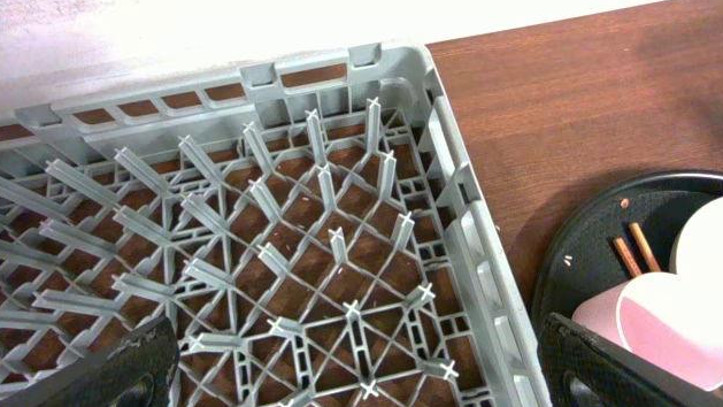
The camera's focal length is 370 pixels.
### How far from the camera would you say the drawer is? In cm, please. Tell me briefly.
No drawer in view, so I can't say.

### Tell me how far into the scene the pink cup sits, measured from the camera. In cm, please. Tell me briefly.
The pink cup has a depth from the camera of 26.7 cm.

